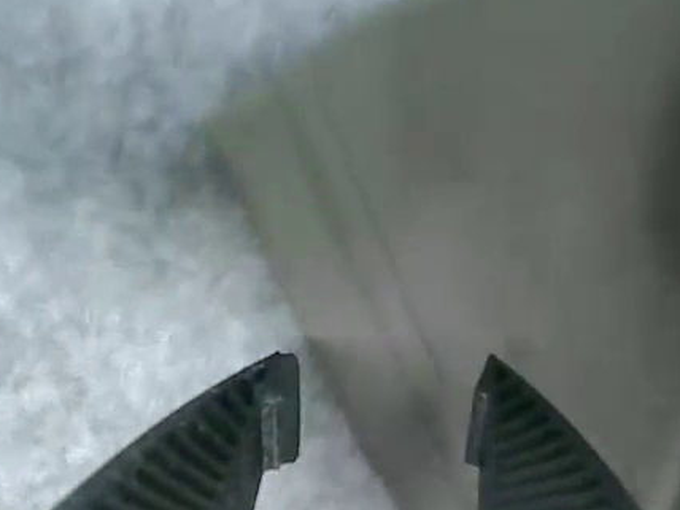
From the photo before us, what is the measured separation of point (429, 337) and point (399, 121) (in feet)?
0.135

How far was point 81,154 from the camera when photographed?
0.119 metres

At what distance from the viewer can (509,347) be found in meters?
0.134

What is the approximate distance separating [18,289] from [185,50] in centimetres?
5.3

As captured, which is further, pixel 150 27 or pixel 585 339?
pixel 585 339

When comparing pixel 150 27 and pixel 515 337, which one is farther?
pixel 515 337

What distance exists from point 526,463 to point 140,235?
0.073 metres

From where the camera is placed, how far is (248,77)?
0.114 meters

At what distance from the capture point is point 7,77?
4.48 inches

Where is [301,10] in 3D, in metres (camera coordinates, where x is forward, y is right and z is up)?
(0.110, -0.006, 0.037)

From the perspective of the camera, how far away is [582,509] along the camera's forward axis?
91mm

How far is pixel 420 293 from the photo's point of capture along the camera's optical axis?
0.424ft

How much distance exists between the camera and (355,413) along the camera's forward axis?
0.457 feet

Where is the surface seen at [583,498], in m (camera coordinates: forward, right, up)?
(0.093, 0.032, -0.032)

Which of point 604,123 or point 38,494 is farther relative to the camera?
point 38,494

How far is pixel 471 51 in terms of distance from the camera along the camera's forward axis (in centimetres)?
11.3

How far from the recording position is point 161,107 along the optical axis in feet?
0.381

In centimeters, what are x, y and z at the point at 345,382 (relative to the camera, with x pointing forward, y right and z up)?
(13.7, 0.1, -2.4)

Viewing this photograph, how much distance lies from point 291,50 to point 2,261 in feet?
0.205

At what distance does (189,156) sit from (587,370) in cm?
8.3
